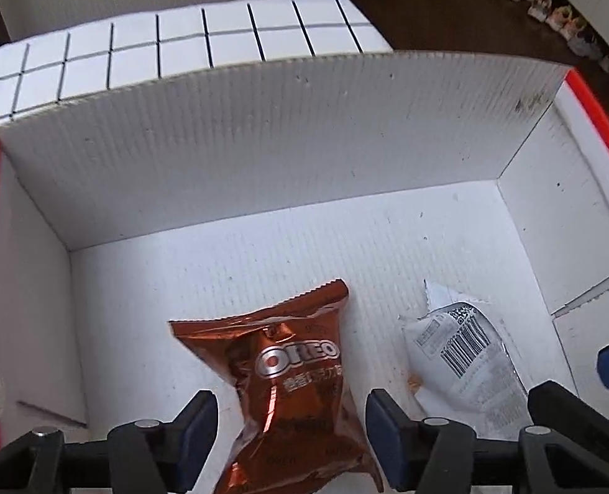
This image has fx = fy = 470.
* **estimated depth of point column 63, row 3 (cm):** 87
* **depth at point column 294, row 395 (cm):** 17
* **camera range to point column 129, row 92 (cm):** 16
* **depth at point column 537, row 92 (cm):** 22
* **distance between point column 393, row 393 and point column 294, row 395 (cm):** 8
* **point column 151, row 165 camera depth (cm):** 20
